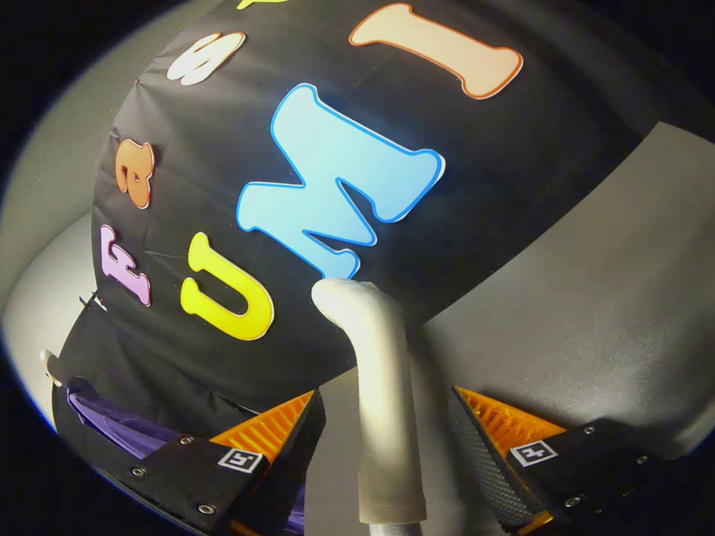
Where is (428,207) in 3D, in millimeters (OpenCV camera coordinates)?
(109, -109, 395)

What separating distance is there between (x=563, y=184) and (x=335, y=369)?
686 millimetres

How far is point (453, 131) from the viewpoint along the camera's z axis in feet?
1.104

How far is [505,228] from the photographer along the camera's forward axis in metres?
0.379

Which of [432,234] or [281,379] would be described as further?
[281,379]

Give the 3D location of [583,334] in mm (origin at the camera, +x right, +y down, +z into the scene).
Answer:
(113, 38, 95)

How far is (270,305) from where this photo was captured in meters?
0.586

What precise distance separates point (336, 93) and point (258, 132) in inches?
6.22

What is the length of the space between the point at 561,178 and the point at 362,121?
334mm

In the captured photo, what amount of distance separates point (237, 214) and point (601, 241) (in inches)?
21.55

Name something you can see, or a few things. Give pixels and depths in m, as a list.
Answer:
- garment steamer (381, 392): 0.136 m

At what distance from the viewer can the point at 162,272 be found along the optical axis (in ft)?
2.067

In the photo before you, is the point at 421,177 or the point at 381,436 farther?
the point at 421,177

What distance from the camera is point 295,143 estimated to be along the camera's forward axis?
387mm

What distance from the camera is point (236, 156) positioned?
0.427m

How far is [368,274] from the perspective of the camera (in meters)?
0.478

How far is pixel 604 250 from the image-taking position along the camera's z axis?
10.4 cm

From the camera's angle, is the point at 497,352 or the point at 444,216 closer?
the point at 497,352
